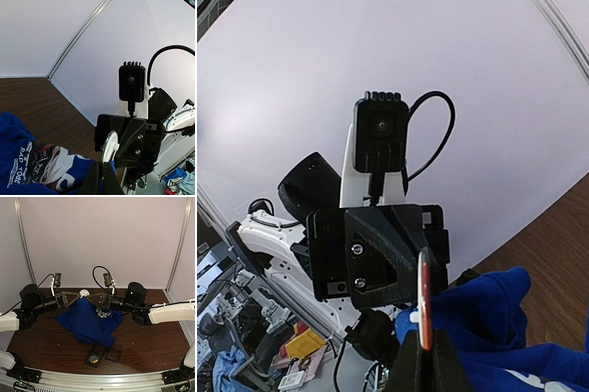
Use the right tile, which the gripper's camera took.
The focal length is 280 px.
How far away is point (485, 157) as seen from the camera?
596 millimetres

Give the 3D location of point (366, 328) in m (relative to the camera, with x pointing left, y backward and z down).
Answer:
(0.053, -0.467, 0.242)

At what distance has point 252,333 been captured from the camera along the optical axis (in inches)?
125.00

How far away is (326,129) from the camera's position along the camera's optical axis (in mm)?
602

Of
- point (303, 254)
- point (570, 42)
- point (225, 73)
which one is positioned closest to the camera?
point (303, 254)

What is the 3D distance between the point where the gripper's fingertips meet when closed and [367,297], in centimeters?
7.0

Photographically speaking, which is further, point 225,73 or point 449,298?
point 225,73

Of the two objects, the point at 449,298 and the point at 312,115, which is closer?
the point at 449,298

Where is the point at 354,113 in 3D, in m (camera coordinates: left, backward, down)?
(0.025, -0.170, -0.052)

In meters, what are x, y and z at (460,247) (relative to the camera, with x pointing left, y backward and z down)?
(-0.161, -0.645, 0.123)

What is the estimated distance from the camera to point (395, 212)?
0.17 m

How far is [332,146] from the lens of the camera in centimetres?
61.0

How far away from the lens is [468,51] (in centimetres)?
54.4

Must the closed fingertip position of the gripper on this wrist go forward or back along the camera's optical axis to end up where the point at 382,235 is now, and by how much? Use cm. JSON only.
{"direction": "forward", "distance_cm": 4.8}

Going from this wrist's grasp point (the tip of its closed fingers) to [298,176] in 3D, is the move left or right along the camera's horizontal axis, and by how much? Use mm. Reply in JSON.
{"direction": "left", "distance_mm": 99}

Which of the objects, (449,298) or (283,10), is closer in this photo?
(449,298)

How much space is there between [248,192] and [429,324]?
684mm

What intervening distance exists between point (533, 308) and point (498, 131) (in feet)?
1.26

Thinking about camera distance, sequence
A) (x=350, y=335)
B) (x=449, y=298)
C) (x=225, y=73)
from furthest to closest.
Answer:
(x=225, y=73) > (x=350, y=335) > (x=449, y=298)

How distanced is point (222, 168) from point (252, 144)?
116mm

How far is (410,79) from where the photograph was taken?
1.860ft

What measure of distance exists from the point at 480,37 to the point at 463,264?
1.783 ft

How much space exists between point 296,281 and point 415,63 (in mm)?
501

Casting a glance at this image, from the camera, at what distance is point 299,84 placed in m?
0.58

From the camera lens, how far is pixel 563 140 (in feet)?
1.89

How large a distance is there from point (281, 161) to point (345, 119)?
18.6 cm

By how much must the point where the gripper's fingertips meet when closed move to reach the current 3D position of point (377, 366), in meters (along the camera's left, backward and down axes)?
(0.052, -0.434, 0.315)
